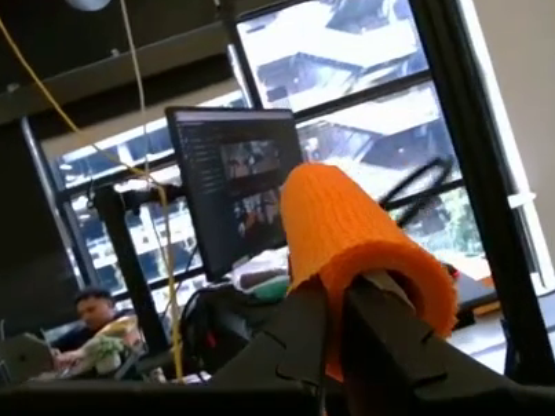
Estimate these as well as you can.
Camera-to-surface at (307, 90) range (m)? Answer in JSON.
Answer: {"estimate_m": 3.44}
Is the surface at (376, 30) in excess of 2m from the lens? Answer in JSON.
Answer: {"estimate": true}
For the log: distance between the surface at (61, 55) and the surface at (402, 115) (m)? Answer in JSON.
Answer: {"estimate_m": 2.61}
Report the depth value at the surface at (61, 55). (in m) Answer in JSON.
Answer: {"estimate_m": 3.31}
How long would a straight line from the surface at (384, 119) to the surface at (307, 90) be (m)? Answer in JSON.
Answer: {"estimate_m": 0.64}
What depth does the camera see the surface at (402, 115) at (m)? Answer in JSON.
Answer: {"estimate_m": 3.48}
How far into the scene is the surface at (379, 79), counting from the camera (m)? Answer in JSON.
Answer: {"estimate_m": 3.42}
